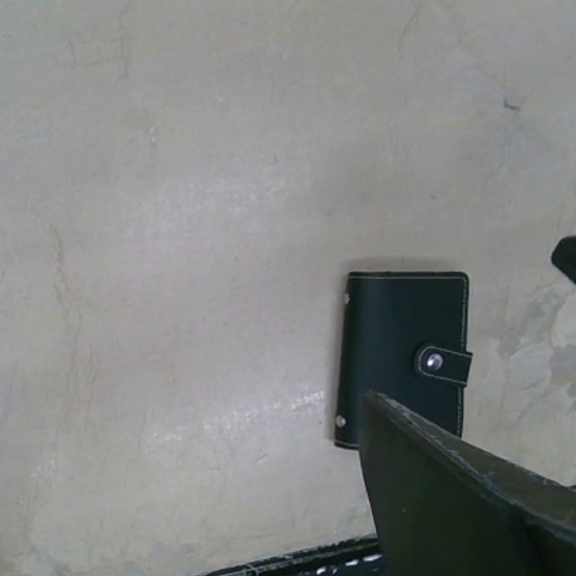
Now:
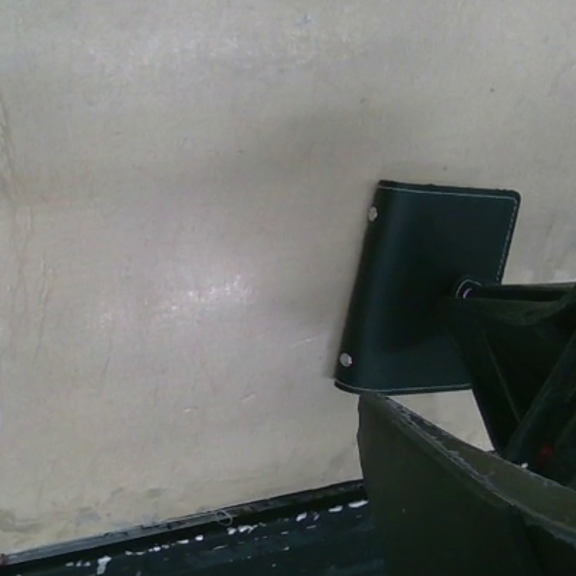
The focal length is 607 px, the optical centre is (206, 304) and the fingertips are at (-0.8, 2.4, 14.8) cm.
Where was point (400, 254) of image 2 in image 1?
[374, 330]
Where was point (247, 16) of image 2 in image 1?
[231, 161]
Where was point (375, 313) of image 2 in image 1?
[361, 379]
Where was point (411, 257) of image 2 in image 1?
[384, 331]
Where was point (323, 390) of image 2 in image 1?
[325, 451]
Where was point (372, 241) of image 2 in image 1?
[349, 321]
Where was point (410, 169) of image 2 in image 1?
[373, 262]
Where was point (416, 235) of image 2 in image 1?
[384, 314]
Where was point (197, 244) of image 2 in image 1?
[208, 332]
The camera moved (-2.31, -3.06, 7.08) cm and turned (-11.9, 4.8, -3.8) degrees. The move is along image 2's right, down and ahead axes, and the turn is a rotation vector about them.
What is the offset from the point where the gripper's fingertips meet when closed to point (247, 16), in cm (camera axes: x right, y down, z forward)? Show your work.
Match in image 1: (231, 161)
Lens distortion: small
Corrected for the turn = (231, 161) rotated by (11.9, -4.8, 3.8) degrees = (194, 20)
Disparity in x = 194 - 247 = -53 px
Pixels from centre = 194 - 206 = -12 px
Depth = (focal length · move right - pixels from centre · move ahead) / disparity = (607 · (-2.31) - (-12) · 7.08) / (-53) = (-1402.17 - (-84.96)) / (-53) = -1317.21 / (-53) = 24.9 cm
Right of the camera = (x - centre x) · depth / focal length = (247 - 206) · 24.9 / 607 = 1.7 cm
Down from the camera = (y - centre y) · depth / focal length = (16 - 304) · 24.9 / 607 = -11.8 cm
Offset = (right, down, depth) - fingertips = (1.7, -11.8, 24.9) - (-0.8, 2.4, 14.8) = (2.5, -14.2, 10.1) cm
Between the fingers? no
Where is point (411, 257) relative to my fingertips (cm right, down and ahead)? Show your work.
Match in image 1: (384, 331)
Lens distortion: small
Corrected for the turn = (384, 331) rotated by (11.9, -4.8, 3.8) degrees = (333, 215)
Disparity in x = 333 - 411 = -78 px
Pixels from centre = 333 - 206 = 127 px
Depth = (focal length · move right - pixels from centre · move ahead) / disparity = (607 · (-2.31) - 127 · 7.08) / (-78) = (-1402.17 - 899.16) / (-78) = -2301.33 / (-78) = 29.5 cm
Right of the camera = (x - centre x) · depth / focal length = (411 - 206) · 29.5 / 607 = 10.0 cm
Down from the camera = (y - centre y) · depth / focal length = (257 - 304) · 29.5 / 607 = -2.3 cm
Offset = (right, down, depth) - fingertips = (10.0, -2.3, 29.5) - (-0.8, 2.4, 14.8) = (10.8, -4.7, 14.7) cm
Between the fingers? no
